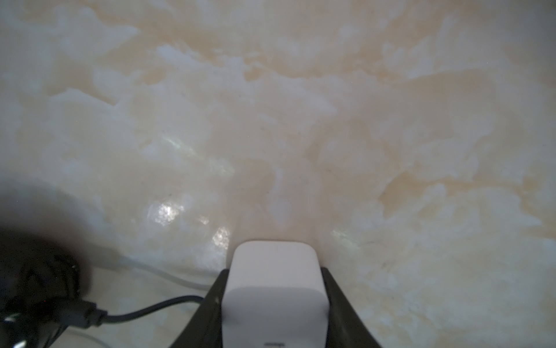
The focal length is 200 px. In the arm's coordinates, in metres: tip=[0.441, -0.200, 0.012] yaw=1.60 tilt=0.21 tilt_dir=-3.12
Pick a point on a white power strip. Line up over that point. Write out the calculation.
White power strip: pixel (275, 289)
Where the gripper would land: (275, 280)
Error right in the image ≈ 0.000 m
Error up in the image ≈ 0.017 m (measured parallel to the ground, though from here the point appears below the landing spot)
Image right, in the arm's axes = (cos(yaw), sin(yaw)) = (cos(1.60), sin(1.60)) = (-0.029, 1.000)
Image up, in the arm's axes = (-sin(yaw), cos(yaw)) = (-1.000, -0.029)
Move = error right × image right + error up × image up = 0.000 × (-0.029, 1.000) + 0.017 × (-1.000, -0.029) = (-0.017, 0.000) m
Goal = tip + move = (0.441, -0.200) + (-0.017, 0.000) = (0.424, -0.200) m
Length of the move = √((-0.017)² + 0.000²) = 0.017 m
Already lined up (within 0.02 m)? 0.017 < 0.02, so yes
